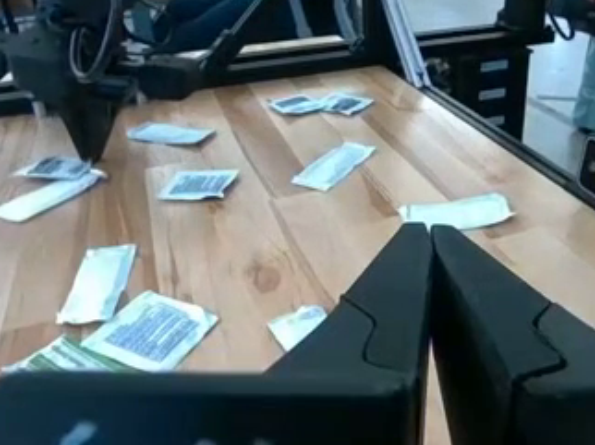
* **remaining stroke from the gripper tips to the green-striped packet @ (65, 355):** 174 millimetres
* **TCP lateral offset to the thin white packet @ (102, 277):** left by 196 millimetres
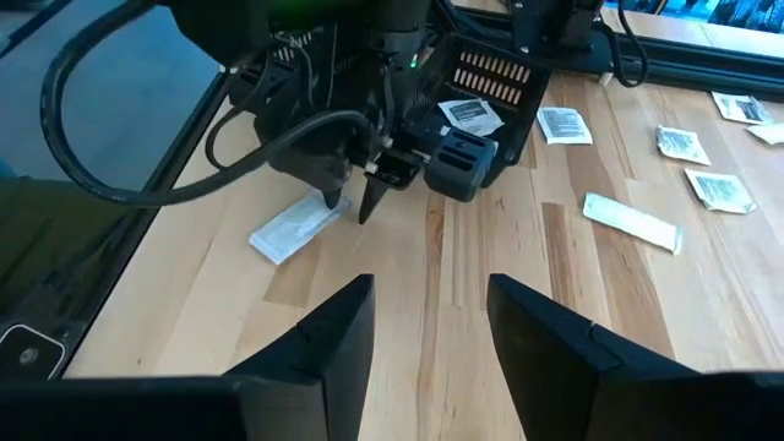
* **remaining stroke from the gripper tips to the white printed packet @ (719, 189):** 283 millimetres
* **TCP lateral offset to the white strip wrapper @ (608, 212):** right by 179 millimetres
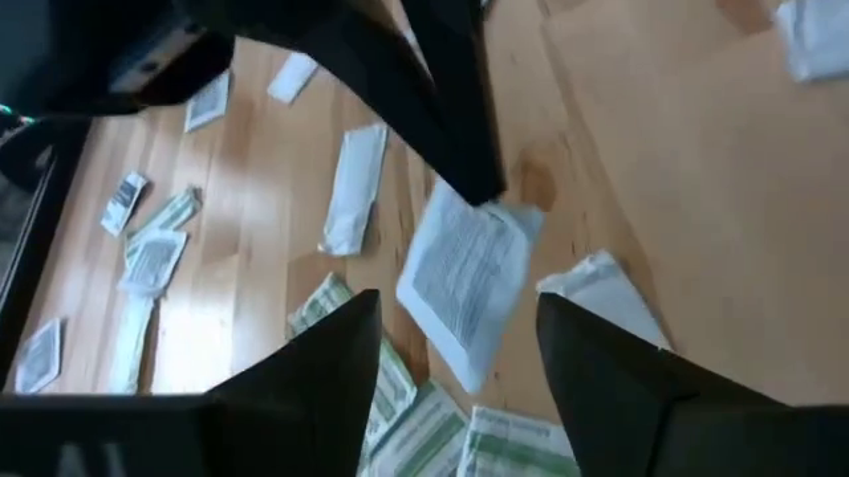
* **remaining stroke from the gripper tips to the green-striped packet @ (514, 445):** 31 millimetres
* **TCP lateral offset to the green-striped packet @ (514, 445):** right by 23 millimetres
